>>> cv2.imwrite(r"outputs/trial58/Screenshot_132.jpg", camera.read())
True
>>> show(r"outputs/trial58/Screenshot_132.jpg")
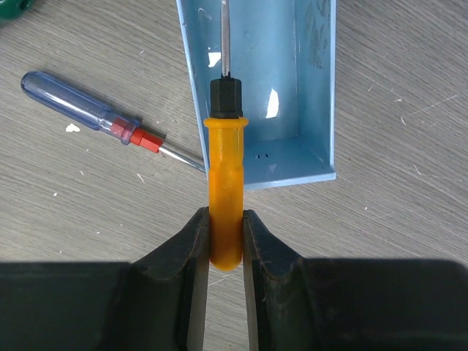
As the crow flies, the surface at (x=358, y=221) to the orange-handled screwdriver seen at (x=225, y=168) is 194 mm.
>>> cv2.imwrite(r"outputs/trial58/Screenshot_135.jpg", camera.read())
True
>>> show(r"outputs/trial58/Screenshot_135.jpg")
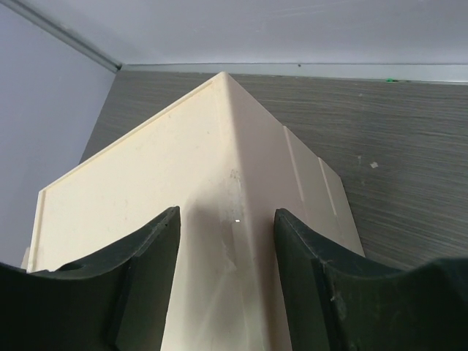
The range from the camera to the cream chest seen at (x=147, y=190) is 181 mm.
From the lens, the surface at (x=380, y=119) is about 340 mm away.
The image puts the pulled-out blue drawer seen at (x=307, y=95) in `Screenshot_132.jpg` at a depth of 193 mm.
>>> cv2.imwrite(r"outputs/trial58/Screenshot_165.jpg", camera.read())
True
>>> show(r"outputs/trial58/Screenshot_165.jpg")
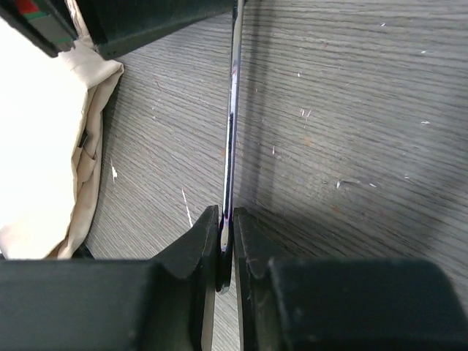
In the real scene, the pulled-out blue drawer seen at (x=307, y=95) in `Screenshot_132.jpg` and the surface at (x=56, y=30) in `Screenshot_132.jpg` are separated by 179 mm, point to point.
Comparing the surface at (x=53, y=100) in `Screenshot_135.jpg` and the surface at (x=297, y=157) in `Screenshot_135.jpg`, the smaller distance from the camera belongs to the surface at (x=297, y=157) in `Screenshot_135.jpg`.
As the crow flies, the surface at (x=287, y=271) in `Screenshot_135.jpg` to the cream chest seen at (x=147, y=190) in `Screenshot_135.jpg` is 107 mm.
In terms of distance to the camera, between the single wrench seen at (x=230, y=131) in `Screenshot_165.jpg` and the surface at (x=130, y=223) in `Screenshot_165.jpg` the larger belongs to the surface at (x=130, y=223) in `Screenshot_165.jpg`.
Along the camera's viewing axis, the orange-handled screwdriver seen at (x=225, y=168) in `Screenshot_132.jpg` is 122 mm out.
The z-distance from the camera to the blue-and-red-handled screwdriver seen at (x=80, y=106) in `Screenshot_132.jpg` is 201 mm.
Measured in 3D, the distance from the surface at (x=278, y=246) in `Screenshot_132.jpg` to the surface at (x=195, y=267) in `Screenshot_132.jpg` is 30 mm.
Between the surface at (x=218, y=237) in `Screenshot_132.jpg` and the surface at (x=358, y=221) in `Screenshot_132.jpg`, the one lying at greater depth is the surface at (x=358, y=221) in `Screenshot_132.jpg`.
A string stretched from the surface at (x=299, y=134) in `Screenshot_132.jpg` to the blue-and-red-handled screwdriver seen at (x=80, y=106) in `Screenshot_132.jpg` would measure 163 mm.
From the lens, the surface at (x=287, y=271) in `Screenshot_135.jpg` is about 109 mm away.
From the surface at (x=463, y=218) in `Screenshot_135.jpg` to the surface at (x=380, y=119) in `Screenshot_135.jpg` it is 135 mm.
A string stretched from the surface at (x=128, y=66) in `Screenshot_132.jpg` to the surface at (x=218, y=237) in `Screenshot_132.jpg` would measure 151 mm.
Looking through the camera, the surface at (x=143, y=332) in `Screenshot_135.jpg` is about 87 mm away.
